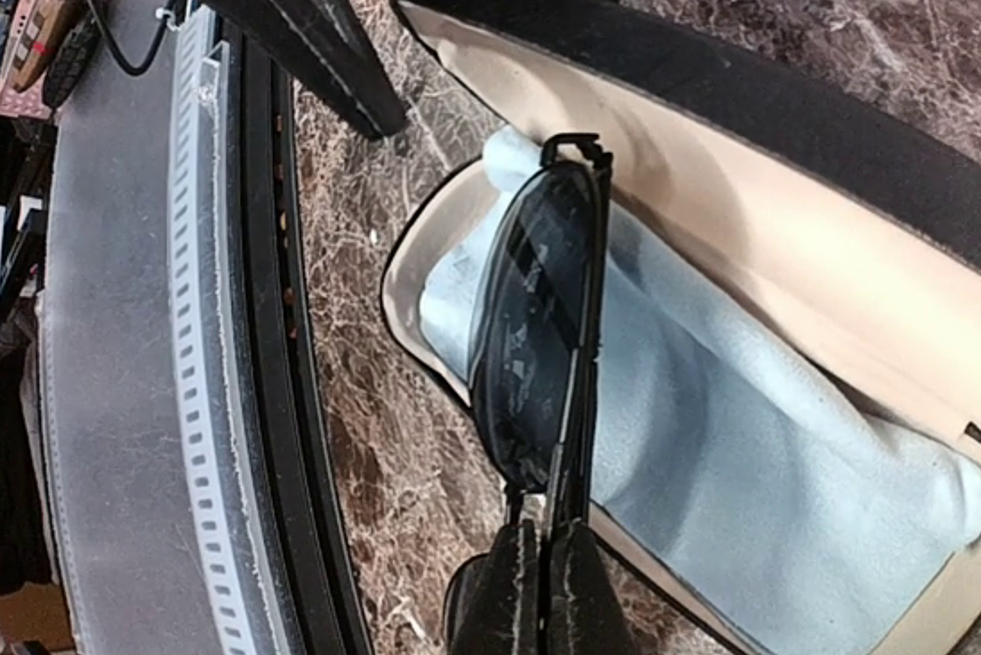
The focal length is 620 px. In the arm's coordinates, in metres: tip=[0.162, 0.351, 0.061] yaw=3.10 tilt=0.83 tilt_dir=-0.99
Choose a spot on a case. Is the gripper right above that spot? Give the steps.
Case: pixel (971, 252)
Going straight down, the gripper lands at: (635, 503)
Gap right in the picture ≈ 0.063 m
Gap up in the picture ≈ 0.041 m
Picture right, in the arm's axes = (cos(yaw), sin(yaw)) = (cos(3.10), sin(3.10)) = (-0.999, 0.042)
Picture up, in the arm's axes = (-sin(yaw), cos(yaw)) = (-0.042, -0.999)
Move = gap right · picture right + gap up · picture up = 0.063 · (-0.999, 0.042) + 0.041 · (-0.042, -0.999) = (-0.065, -0.038) m
New position = tip + move = (0.162, 0.351) + (-0.065, -0.038) = (0.097, 0.313) m
Length of the move = √((-0.065)² + (-0.038)²) = 0.075 m
Lined up (within 0.02 m)? 0.075 ≥ 0.02, so no
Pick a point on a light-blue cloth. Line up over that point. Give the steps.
Light-blue cloth: pixel (802, 512)
Going straight down, the gripper lands at: (635, 503)
Gap right in the picture ≈ 0.037 m
Gap up in the picture ≈ 0.001 m
Picture right, in the arm's axes = (cos(yaw), sin(yaw)) = (cos(3.10), sin(3.10)) = (-0.999, 0.042)
Picture up, in the arm's axes = (-sin(yaw), cos(yaw)) = (-0.042, -0.999)
Move = gap right · picture right + gap up · picture up = 0.037 · (-0.999, 0.042) + 0.001 · (-0.042, -0.999) = (-0.037, 0.001) m
New position = tip + move = (0.162, 0.351) + (-0.037, 0.001) = (0.125, 0.352) m
Length of the move = √((-0.037)² + 0.001²) = 0.037 m
Lined up already (within 0.02 m)? 0.037 ≥ 0.02, so no
